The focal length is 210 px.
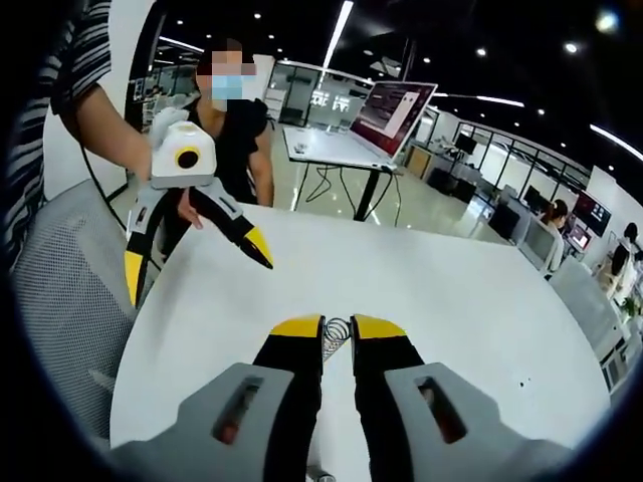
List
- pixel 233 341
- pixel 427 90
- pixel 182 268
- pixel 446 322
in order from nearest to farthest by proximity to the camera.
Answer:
pixel 233 341
pixel 182 268
pixel 446 322
pixel 427 90

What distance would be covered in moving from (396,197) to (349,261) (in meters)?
2.879

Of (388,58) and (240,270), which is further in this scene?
(388,58)

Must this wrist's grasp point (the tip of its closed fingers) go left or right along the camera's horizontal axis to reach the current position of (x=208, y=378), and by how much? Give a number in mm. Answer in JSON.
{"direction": "left", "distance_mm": 133}

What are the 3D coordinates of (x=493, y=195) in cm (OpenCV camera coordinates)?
(382.8, -83.0, 388.0)

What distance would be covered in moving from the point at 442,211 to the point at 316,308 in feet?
11.374

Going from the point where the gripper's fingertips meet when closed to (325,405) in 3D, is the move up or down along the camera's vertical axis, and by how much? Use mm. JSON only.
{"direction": "down", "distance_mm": 122}

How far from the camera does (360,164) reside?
0.472 metres

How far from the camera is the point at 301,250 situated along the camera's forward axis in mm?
392

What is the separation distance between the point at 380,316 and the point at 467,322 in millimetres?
193

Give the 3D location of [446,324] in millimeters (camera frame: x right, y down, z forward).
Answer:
(203, 165, 307)

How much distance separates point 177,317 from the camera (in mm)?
200

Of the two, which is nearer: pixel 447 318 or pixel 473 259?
pixel 447 318

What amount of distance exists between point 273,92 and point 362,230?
16.745ft

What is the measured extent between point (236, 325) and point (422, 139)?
578.4 centimetres

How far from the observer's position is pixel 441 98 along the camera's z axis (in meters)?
4.337

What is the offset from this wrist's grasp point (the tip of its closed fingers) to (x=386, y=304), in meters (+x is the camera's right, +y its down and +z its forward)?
(0.087, 0.059, 0.199)

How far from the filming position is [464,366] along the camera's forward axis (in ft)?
0.762

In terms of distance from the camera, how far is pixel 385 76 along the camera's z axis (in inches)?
160.18

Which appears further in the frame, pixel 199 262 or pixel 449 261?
pixel 449 261

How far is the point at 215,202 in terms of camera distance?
8.41 inches

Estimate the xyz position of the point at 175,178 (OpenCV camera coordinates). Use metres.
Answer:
(-0.156, -0.053, 0.168)

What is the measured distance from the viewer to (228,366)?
178 millimetres

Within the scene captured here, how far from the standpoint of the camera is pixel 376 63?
3.728 meters

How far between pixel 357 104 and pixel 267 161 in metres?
4.710

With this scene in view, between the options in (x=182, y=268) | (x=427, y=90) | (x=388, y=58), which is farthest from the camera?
(x=388, y=58)

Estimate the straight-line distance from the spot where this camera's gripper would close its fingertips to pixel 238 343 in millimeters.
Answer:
155
